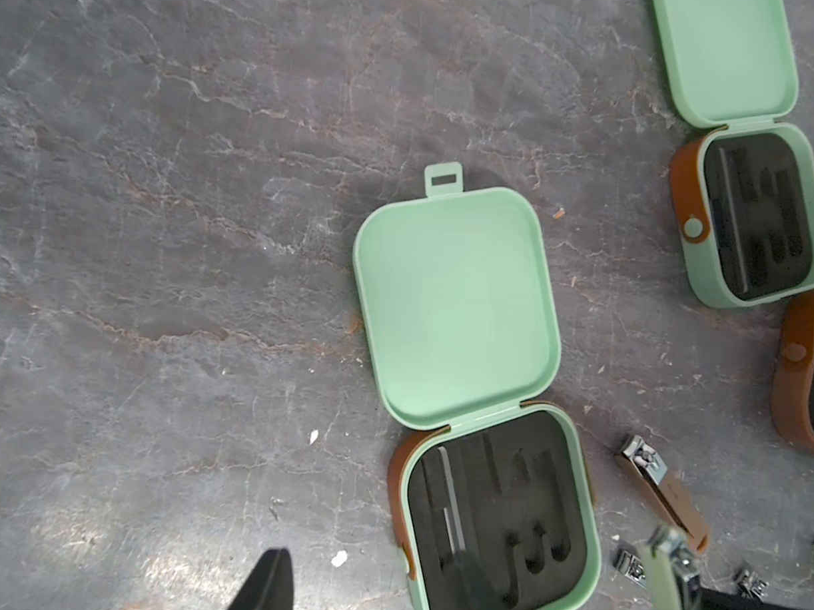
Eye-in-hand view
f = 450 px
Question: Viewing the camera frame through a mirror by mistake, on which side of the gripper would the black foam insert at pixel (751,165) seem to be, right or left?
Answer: left

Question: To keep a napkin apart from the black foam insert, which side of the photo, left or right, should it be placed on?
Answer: left

